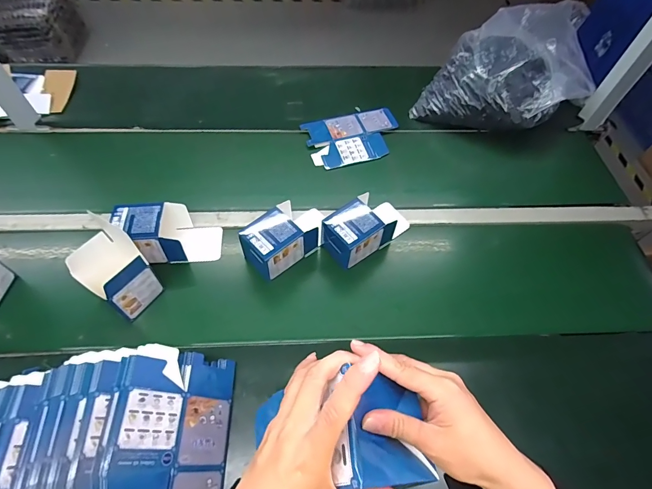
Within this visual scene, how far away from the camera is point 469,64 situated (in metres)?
0.831

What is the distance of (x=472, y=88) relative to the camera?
0.825 meters

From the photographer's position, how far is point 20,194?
0.744 metres

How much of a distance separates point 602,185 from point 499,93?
0.351 metres

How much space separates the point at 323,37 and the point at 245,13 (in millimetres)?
536

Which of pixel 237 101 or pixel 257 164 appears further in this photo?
pixel 237 101

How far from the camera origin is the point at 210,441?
500mm

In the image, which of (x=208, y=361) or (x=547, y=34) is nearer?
(x=208, y=361)

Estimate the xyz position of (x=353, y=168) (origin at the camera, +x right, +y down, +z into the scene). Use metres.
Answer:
(0.064, -0.174, 0.823)

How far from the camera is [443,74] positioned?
2.879 ft

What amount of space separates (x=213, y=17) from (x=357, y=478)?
2.679 m

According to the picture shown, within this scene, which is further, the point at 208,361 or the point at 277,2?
the point at 277,2

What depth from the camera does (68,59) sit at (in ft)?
6.082

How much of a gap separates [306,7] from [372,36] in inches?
18.81

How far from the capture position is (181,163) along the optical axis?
2.685 ft

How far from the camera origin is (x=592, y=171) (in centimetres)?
88.5

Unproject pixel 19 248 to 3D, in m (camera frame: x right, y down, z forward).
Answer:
(-0.575, 0.007, 0.670)

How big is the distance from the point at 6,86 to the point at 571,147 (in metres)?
1.312

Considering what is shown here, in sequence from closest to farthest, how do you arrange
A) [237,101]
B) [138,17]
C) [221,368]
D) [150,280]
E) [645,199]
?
[221,368] < [150,280] < [237,101] < [645,199] < [138,17]

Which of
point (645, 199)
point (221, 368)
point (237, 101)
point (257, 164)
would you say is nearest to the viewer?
point (221, 368)

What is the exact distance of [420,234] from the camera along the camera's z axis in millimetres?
756

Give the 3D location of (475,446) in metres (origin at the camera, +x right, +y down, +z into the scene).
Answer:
(0.109, 0.147, 0.260)

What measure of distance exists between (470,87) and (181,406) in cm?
85.9
